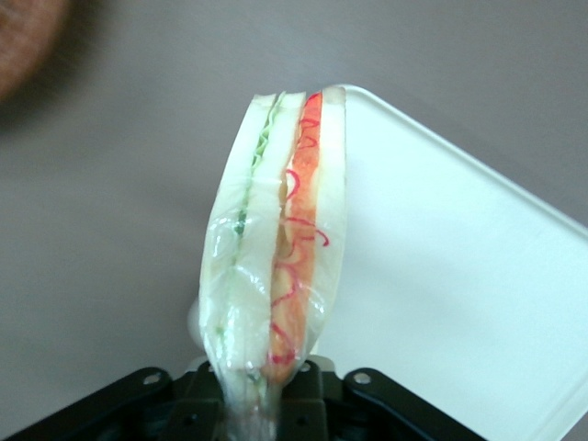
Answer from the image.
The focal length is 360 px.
Question: camera to the sandwich at (277, 249) distance pls
In millimetres, please. Roughly is fine.
Answer: Roughly 114 mm from the viewpoint.

Question: Which is farther away in this picture, the spot at pixel (326, 274) or the spot at pixel (96, 193)?
Answer: The spot at pixel (96, 193) lies farther out.

Question: How far off is the spot at pixel (122, 104) from whoever took this picture? In millimetres, please. Roughly is fine.
Answer: It's about 286 mm away.

Question: please estimate depth for the spot at pixel (389, 170)
In millimetres, please. Roughly is fine.
Answer: Somewhere near 298 mm.

Question: Say the depth of the spot at pixel (521, 113). In millimetres, please. Roughly is fine.
Answer: 290 mm.

